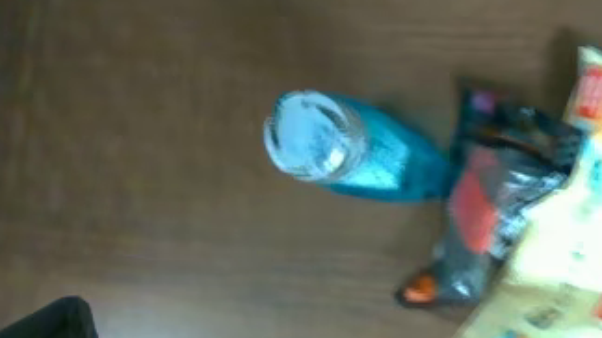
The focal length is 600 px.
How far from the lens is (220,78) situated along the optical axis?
42.6 centimetres

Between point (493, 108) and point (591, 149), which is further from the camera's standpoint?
point (493, 108)

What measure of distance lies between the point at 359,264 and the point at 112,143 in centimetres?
19.9

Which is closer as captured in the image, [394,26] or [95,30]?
[394,26]

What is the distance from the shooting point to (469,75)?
14.47 inches

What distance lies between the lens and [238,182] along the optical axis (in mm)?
419

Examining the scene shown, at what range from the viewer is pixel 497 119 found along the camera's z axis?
352mm

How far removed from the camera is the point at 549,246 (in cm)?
33.6

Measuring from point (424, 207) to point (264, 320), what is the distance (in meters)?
0.129

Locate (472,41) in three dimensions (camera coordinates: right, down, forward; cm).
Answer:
(10.9, -8.1, 36.7)

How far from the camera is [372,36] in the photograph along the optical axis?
0.389m

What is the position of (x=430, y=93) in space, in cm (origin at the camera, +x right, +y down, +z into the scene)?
(8.3, -4.8, 37.6)

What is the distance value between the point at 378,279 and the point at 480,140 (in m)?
0.109

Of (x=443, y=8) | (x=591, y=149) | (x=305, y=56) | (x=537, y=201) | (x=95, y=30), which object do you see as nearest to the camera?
(x=591, y=149)

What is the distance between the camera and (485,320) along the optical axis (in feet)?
1.128

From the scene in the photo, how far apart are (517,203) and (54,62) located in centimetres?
35.0

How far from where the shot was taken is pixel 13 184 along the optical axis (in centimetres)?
48.1

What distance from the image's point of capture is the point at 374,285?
0.386 metres

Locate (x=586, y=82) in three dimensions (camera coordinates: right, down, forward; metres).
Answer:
(0.158, -0.047, 0.314)

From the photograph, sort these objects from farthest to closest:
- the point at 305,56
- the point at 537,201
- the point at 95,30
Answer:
the point at 95,30 > the point at 305,56 > the point at 537,201

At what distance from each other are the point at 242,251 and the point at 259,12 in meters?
0.163

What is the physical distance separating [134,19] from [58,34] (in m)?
0.065

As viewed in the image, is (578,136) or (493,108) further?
(493,108)
